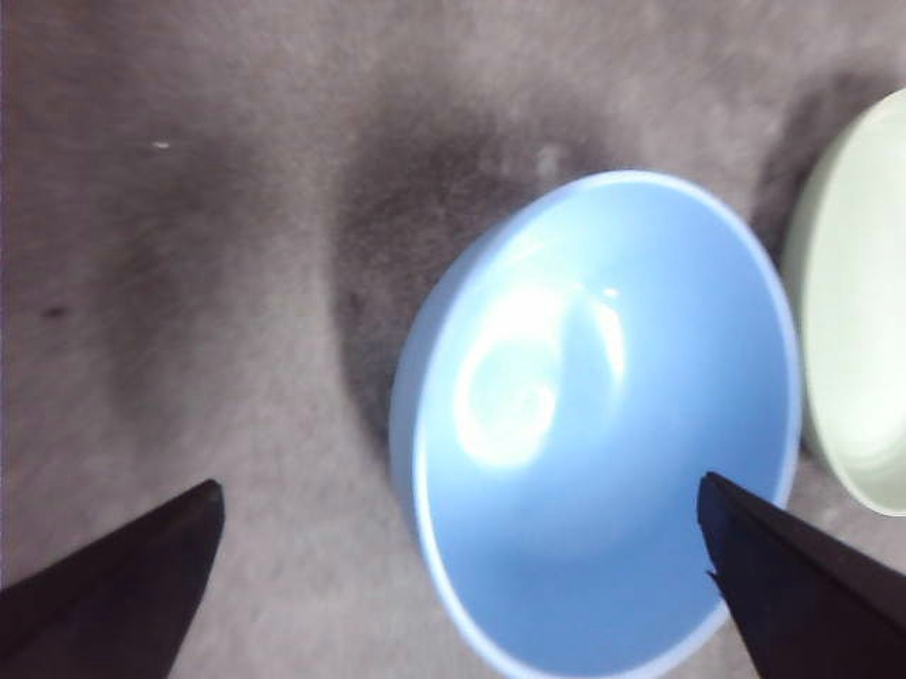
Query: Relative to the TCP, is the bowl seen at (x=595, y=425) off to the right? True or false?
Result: true
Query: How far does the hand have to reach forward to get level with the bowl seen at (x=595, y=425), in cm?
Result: around 9.7cm
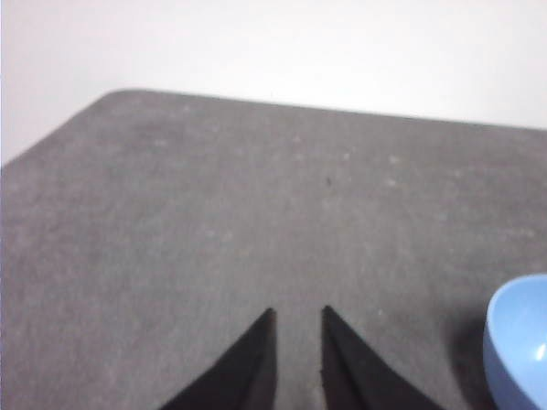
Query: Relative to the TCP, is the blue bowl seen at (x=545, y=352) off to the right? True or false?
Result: true
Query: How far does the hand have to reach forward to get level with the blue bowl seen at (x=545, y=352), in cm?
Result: around 11.9cm
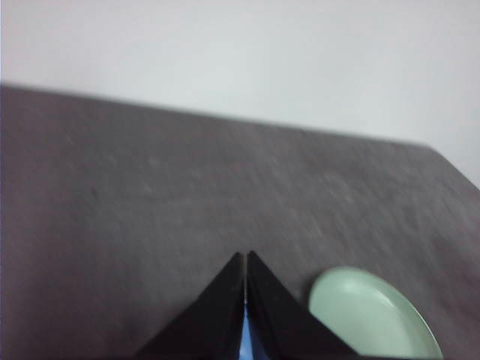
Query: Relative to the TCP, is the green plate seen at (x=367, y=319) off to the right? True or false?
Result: true
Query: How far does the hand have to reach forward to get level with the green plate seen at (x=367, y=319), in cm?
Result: around 29.1cm
